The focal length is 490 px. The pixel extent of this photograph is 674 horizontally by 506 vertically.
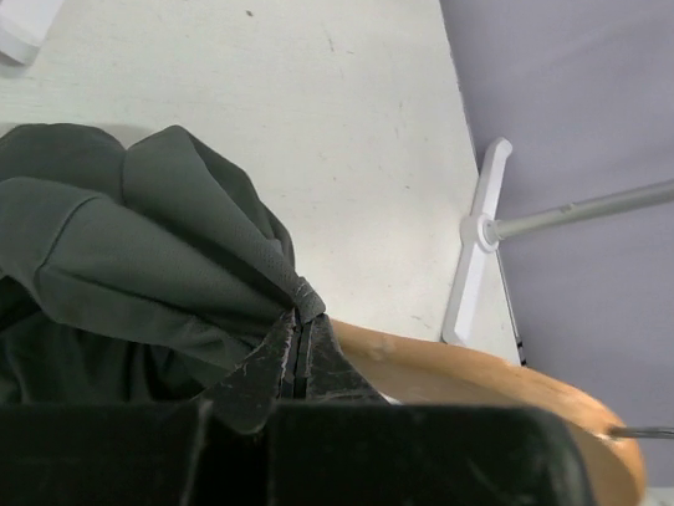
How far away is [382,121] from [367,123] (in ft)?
0.100

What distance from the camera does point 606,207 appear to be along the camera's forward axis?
57.2 cm

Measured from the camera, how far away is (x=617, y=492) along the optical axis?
154mm

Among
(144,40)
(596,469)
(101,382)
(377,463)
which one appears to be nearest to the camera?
(377,463)

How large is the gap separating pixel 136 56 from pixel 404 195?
0.343m

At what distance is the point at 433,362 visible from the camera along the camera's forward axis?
150mm

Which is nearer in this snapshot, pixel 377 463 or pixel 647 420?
pixel 377 463

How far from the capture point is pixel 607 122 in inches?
27.34

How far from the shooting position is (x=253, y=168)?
17.65 inches

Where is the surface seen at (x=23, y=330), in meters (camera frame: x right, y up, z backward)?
(-0.183, -0.045, -0.276)

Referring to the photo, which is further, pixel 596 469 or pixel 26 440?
pixel 596 469

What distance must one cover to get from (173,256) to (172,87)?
224mm

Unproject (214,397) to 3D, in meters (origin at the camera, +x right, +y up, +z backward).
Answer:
(-0.021, -0.024, -0.081)

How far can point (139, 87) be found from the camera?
38.2cm

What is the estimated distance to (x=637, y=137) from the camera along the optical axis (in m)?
0.673

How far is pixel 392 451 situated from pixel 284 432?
0.011 m

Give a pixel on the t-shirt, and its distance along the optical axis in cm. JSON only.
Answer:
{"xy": [122, 244], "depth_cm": 23.5}

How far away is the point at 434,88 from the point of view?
0.706 metres
